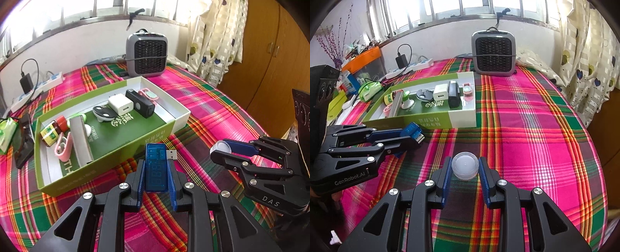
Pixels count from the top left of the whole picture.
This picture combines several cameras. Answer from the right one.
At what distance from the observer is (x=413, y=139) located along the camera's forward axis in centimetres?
14.2

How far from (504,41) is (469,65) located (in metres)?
0.192

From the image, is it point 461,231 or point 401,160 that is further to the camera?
point 401,160

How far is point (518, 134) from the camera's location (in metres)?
0.163

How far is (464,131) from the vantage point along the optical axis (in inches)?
7.09

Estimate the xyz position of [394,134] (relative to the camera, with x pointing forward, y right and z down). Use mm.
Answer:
(145, -96, 6)

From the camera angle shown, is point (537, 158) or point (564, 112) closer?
point (537, 158)

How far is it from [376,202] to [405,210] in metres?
0.106

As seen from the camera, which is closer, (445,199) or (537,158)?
(445,199)

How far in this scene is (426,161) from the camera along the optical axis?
15.3cm

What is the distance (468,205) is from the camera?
0.360 feet

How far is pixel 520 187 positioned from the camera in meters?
0.113

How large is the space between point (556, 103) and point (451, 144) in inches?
9.33

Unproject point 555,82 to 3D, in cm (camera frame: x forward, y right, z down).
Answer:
(33.8, 36.0, -18.9)

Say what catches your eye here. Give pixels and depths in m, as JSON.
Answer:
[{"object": "plaid cloth", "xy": [533, 136], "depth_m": 0.157}, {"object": "white round cap", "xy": [465, 168], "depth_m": 0.111}]

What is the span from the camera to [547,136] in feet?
0.495

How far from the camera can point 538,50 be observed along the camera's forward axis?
1.287ft

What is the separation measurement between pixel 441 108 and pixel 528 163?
176 mm
